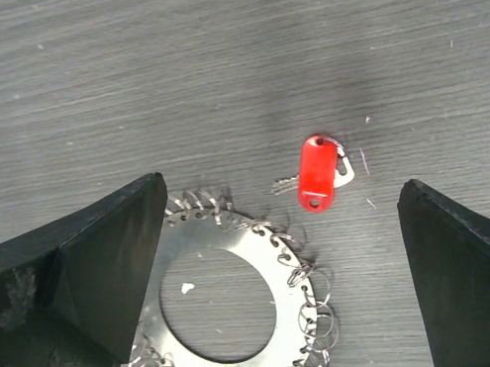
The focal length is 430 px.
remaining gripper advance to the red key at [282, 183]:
3 inches.
